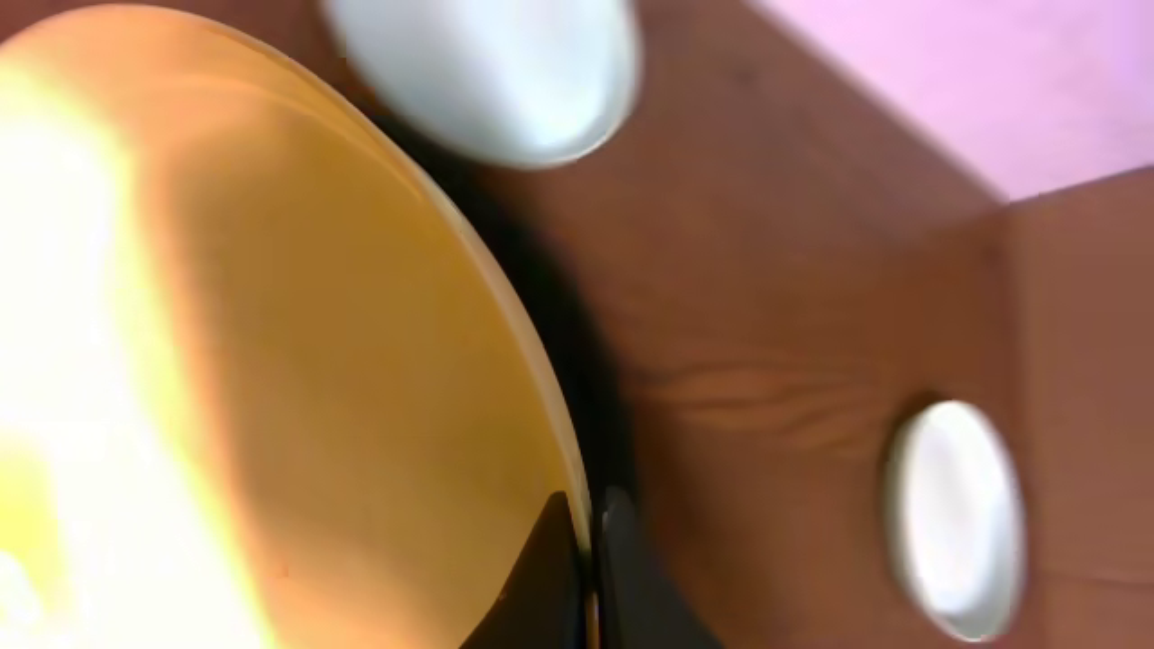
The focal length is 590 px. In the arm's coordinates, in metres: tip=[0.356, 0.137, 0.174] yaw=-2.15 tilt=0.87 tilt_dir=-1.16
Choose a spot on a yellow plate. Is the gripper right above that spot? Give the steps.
Yellow plate: pixel (237, 361)
Spot straight below the gripper: (506, 526)
Gap right in the image ≈ -0.047 m
Gap up in the image ≈ 0.036 m
Image right, in the arm's axes = (cos(yaw), sin(yaw)) = (cos(-2.15), sin(-2.15)) = (-0.547, -0.837)
Image up, in the arm's axes = (-sin(yaw), cos(yaw)) = (0.837, -0.547)
Move = gap right × image right + gap up × image up = -0.047 × (-0.547, -0.837) + 0.036 × (0.837, -0.547) = (0.056, 0.020) m
Goal = tip + move = (0.356, 0.137) + (0.056, 0.020) = (0.412, 0.157) m
Distance to move = √(0.056² + 0.020²) = 0.059 m
Lined up (within 0.02 m)? 0.059 ≥ 0.02, so no
